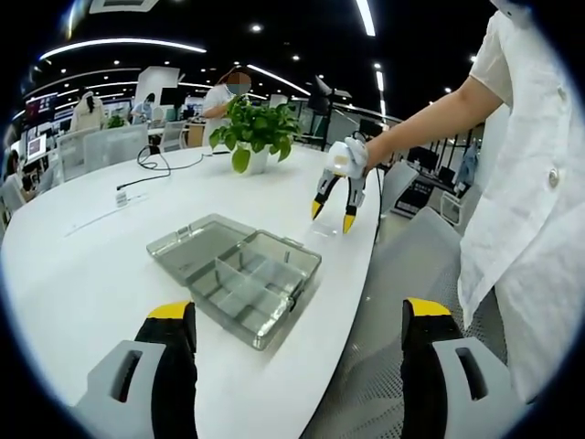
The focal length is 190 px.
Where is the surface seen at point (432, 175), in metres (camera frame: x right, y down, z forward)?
(2.282, -0.727, 2.594)

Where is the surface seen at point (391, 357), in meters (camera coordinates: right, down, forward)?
(0.106, 0.155, 0.155)

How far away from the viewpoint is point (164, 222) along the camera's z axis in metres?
0.354

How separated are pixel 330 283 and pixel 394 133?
34.5 centimetres

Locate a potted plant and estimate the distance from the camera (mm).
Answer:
(251,133), 638 mm

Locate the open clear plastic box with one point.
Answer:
[237, 273]

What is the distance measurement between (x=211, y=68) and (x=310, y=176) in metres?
5.596

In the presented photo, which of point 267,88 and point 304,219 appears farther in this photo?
point 267,88

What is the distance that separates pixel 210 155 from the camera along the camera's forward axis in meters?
0.977

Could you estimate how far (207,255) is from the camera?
26.8 cm

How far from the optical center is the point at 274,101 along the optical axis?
16.184 feet

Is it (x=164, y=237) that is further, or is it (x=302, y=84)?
(x=302, y=84)

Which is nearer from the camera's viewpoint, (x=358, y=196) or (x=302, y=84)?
(x=358, y=196)

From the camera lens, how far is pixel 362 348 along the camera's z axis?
200 mm

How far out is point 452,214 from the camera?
1789 millimetres

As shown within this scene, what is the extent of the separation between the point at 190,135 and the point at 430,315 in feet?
16.568

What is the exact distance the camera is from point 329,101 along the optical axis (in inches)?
75.52

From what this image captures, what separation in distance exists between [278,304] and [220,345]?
0.087 meters

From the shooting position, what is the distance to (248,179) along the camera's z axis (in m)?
0.685
